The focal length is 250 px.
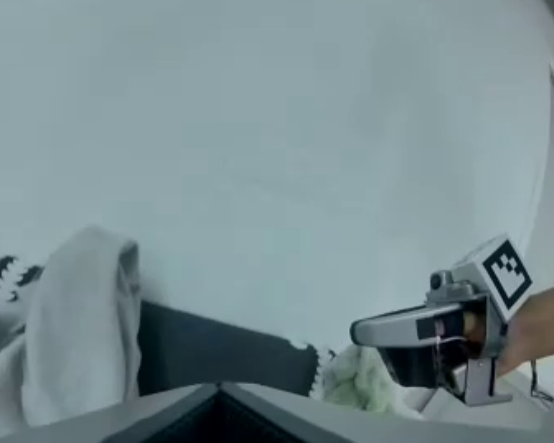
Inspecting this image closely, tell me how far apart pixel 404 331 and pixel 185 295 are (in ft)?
1.230

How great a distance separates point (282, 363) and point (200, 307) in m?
0.205

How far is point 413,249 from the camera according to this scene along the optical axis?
609 mm

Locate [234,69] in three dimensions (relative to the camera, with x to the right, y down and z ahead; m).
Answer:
(-0.066, -0.287, 0.438)

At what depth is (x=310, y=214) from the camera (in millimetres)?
508

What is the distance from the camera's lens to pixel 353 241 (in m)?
0.549

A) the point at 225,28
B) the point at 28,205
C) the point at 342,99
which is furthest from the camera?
the point at 342,99

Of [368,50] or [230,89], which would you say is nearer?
[230,89]

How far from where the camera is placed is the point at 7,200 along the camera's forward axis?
30.8 centimetres

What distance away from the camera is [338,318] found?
558 mm

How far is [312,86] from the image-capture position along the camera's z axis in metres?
0.490

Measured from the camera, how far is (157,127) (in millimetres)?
400

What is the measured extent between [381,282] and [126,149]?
61.9cm

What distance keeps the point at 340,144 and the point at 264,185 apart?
18.4 cm

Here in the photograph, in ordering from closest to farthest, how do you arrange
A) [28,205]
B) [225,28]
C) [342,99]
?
[28,205] → [225,28] → [342,99]

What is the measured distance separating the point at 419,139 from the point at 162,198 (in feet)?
1.963

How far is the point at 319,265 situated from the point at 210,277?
0.751 feet

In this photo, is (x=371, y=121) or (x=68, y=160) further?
(x=371, y=121)

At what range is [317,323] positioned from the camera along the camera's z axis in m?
0.539

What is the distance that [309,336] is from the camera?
1.752ft

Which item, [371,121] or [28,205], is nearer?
[28,205]

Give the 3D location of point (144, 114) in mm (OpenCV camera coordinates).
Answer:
(-225, -200, 390)

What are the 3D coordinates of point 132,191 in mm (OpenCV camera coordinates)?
(-252, -60, 395)
